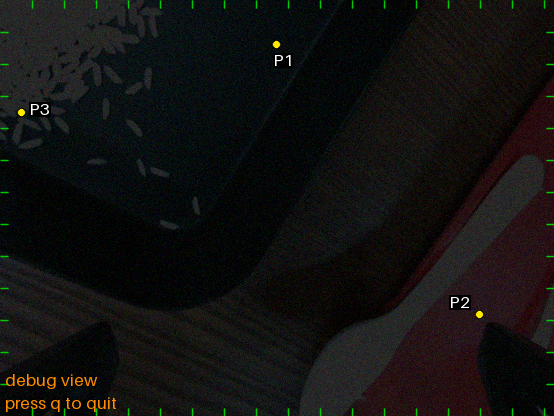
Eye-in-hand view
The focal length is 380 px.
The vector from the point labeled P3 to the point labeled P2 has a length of 22.0 centimeters.
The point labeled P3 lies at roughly 12.3 centimeters from the camera.
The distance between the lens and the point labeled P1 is 13.5 centimeters.
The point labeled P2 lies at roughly 19.3 centimeters from the camera.
